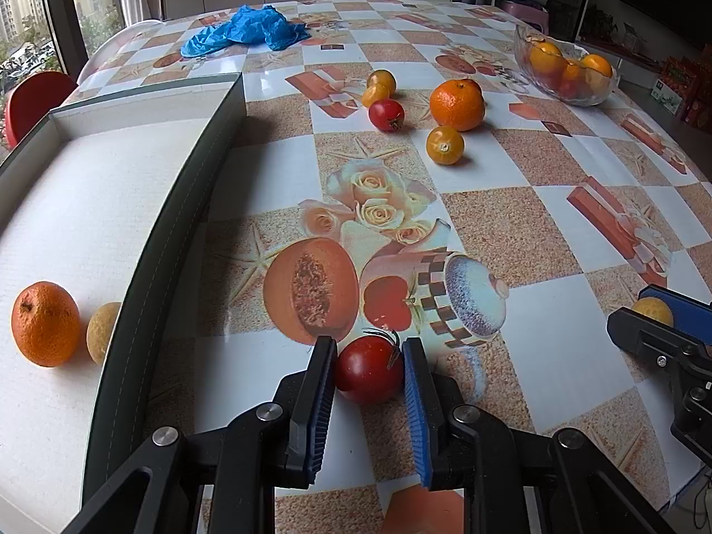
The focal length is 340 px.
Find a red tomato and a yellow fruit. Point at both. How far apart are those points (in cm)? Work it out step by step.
Red tomato: pixel (370, 362), depth: about 10.9 cm
Yellow fruit: pixel (101, 325), depth: about 9.9 cm
Difference across the image: about 10.2 cm
Depth difference = 10.9 - 9.9 = 1.0 cm
Total distance = sqrt(difference across the image^2 + depth difference^2) = sqrt(10.2^2 + 1.0^2) = 10.2 cm
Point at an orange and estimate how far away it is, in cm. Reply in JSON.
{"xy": [457, 101], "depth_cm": 20.7}
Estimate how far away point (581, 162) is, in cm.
22.4
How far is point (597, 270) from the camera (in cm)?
16.1
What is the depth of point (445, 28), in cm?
41.7
